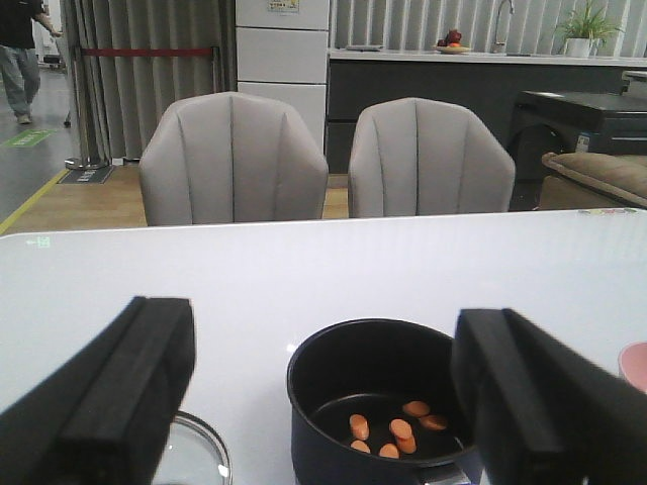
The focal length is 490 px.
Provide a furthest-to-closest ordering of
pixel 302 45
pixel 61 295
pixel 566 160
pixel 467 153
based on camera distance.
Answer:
pixel 302 45 > pixel 566 160 > pixel 467 153 > pixel 61 295

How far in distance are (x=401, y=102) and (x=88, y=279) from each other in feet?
3.388

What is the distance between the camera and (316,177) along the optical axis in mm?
1313

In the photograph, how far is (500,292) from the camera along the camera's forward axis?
71.7 cm

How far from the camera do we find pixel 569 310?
0.679 metres

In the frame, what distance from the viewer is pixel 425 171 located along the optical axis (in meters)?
1.453

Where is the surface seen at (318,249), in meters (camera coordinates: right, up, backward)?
(-0.009, -0.049, -0.830)

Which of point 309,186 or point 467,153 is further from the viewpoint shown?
point 467,153

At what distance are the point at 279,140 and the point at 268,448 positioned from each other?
1.011m

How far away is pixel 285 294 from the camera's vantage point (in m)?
0.689

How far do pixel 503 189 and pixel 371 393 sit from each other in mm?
1021

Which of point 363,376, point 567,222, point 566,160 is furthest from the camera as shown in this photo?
point 566,160

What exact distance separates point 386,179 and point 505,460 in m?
1.349

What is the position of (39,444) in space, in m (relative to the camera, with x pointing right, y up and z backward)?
(-0.038, -0.030, -0.067)

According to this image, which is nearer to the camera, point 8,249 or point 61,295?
point 61,295

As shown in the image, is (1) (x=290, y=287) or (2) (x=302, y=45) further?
(2) (x=302, y=45)

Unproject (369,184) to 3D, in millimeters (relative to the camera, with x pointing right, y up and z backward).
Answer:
(122, 96, -1340)

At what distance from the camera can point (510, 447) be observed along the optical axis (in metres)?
0.080

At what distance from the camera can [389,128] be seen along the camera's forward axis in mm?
1410

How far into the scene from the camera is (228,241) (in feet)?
2.762

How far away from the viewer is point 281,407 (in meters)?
0.487

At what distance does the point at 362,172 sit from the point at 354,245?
19.53 inches

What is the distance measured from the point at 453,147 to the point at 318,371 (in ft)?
3.589
